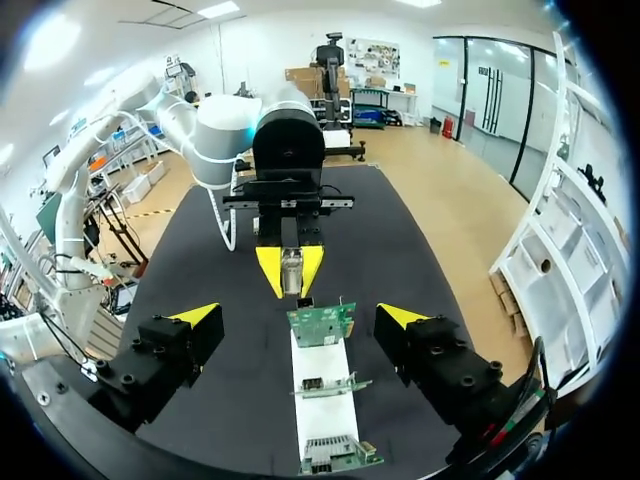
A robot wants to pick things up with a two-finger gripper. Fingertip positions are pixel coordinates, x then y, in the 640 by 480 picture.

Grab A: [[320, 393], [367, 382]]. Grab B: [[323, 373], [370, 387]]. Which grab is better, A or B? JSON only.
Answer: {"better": "B", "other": "slips"}

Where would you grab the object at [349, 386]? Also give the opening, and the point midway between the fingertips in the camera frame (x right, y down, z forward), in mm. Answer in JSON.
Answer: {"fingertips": [[331, 371], [332, 401]], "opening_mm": 35, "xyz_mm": [26, 155, 170]}

